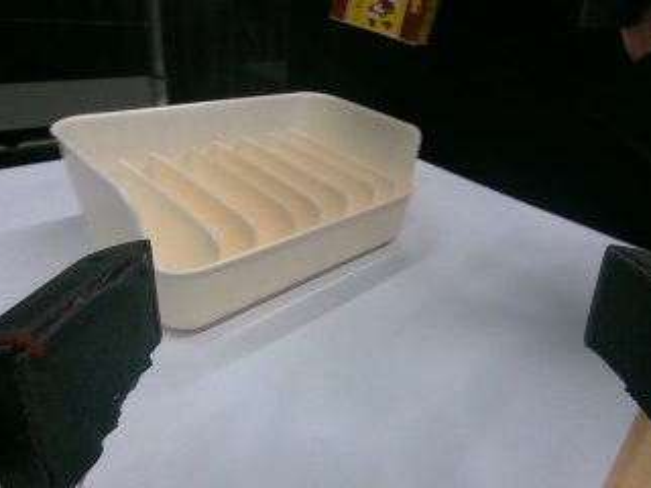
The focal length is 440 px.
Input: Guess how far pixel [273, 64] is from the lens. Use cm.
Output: The depth of pixel [273, 64] is 187.9 cm.
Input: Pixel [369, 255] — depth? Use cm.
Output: Measured from the camera, pixel [369, 255] is 35.8 cm away.
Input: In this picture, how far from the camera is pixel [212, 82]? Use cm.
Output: Pixel [212, 82] is at a depth of 243.1 cm.
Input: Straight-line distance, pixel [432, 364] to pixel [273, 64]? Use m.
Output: The real-world distance between pixel [432, 364] and pixel [273, 64] is approximately 1.843 m.
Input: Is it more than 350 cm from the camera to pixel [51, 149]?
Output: no
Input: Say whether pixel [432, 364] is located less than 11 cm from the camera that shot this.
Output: no
